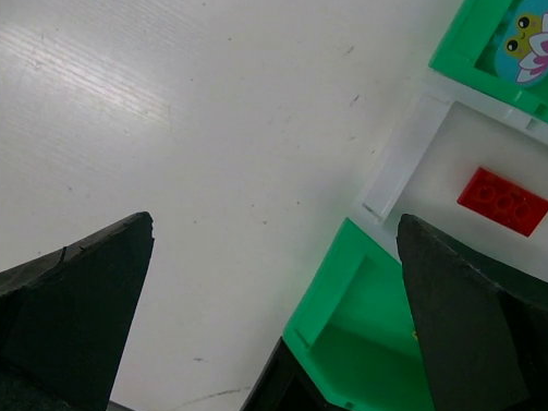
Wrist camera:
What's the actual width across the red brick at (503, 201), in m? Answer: 0.033 m.
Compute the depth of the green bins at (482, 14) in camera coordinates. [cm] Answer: 26.6 cm.
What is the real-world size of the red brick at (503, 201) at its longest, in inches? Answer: 2.5 in.
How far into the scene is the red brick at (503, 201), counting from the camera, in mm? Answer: 319 mm.
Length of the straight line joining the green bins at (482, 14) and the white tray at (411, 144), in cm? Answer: 9.2 cm.
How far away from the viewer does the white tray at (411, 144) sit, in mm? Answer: 292 mm.
